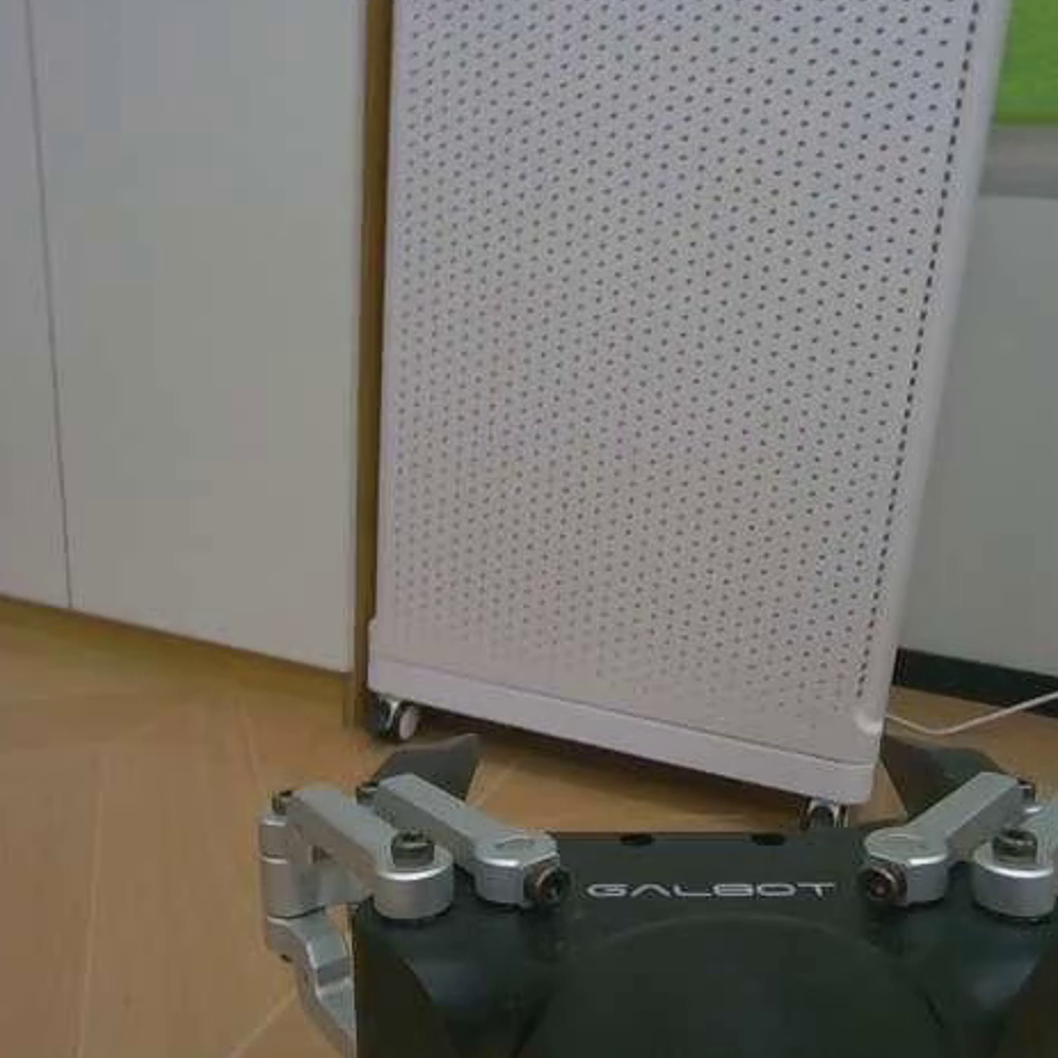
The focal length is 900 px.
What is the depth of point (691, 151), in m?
0.778
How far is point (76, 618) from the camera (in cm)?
116.9
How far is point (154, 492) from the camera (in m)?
1.020
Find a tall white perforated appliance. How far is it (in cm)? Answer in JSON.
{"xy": [682, 204], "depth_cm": 79.0}
